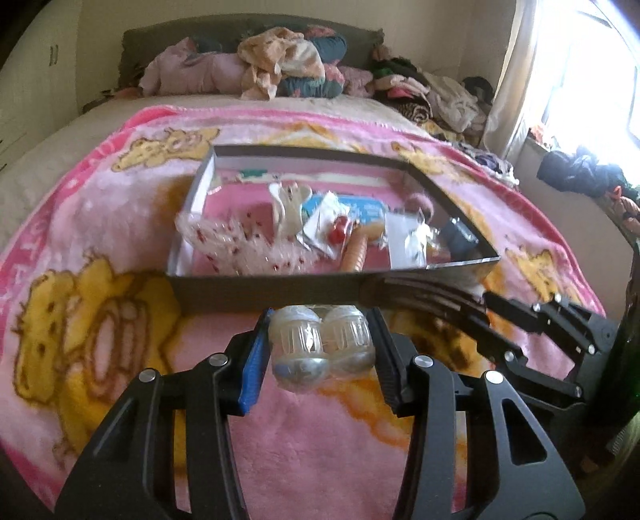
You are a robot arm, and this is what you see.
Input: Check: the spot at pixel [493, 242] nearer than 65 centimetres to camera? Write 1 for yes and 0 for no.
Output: 1
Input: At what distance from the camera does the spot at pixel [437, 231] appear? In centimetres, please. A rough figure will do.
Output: 26 centimetres
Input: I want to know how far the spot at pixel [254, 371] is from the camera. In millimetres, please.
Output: 78 millimetres
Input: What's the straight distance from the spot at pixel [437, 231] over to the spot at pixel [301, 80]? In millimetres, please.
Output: 1039 millimetres
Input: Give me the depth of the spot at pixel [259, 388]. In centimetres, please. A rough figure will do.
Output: 8 centimetres
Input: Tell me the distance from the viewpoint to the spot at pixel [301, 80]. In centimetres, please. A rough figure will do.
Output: 92 centimetres
